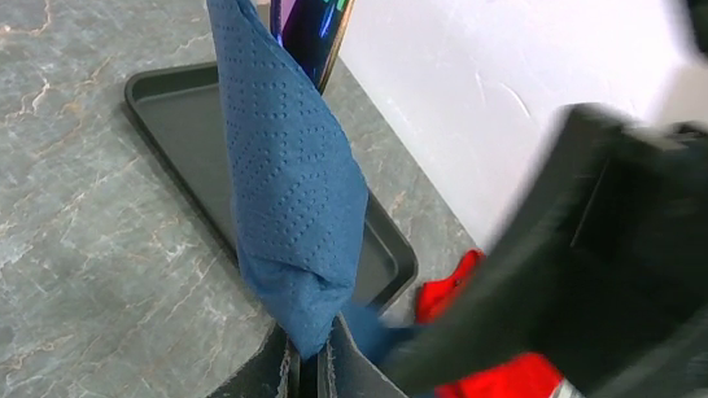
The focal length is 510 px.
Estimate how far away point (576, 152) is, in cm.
16.3
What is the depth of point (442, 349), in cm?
17.5
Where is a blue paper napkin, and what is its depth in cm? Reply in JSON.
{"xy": [300, 189], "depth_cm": 9.5}
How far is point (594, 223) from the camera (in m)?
0.17
